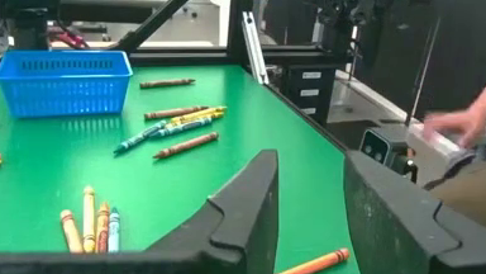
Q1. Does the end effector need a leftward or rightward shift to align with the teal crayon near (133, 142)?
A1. From what I can see, left.

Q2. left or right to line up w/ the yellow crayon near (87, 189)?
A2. Easy: left.

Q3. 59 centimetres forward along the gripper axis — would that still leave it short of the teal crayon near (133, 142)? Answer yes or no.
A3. no

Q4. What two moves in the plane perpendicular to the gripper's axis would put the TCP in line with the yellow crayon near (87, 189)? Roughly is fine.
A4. Shift 18 centimetres left and 15 centimetres down.

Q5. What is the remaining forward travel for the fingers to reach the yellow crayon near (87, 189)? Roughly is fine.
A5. About 22 centimetres.

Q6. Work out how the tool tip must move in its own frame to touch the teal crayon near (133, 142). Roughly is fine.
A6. It's 17 centimetres left, 15 centimetres down and 32 centimetres forward.

